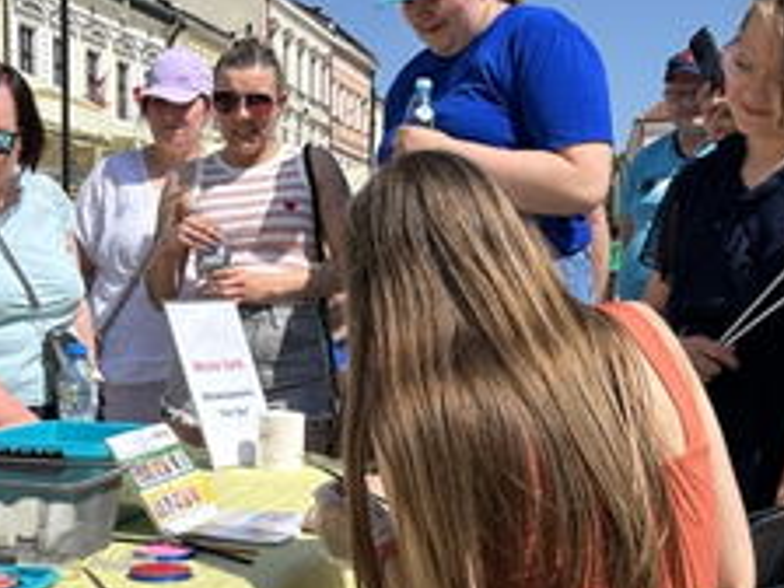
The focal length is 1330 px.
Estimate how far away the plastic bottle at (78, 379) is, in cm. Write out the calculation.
Edge pixels: (74, 337), (73, 420)
True size ≈ 18.8 cm
Size in the image = √((74 − 73)² + (420 − 337)²) = 83 px
Distance = focal length × true size / size in the image = 1330 × 18.8 / 83 = 301.3 cm
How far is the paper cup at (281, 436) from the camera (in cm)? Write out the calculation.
Edge pixels: (281, 409), (281, 471)
True size ≈ 13.2 cm
Size in the image = 471 − 409 = 62 px
Distance = focal length × true size / size in the image = 1330 × 13.2 / 62 = 283.2 cm
